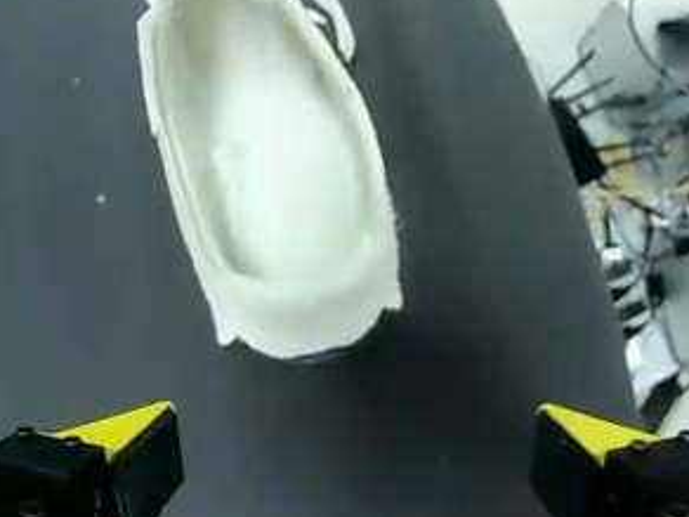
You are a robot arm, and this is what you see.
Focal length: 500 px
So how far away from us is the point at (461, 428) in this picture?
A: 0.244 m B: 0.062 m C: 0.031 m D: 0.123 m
A
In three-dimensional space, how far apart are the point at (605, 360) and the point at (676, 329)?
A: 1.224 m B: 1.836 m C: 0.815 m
C
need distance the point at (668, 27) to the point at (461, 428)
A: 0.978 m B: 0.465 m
A
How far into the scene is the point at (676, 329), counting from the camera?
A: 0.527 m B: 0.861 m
B
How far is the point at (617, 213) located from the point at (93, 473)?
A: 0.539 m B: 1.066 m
B
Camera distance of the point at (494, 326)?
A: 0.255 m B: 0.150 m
A
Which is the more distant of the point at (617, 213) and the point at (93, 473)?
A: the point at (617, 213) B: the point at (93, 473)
A
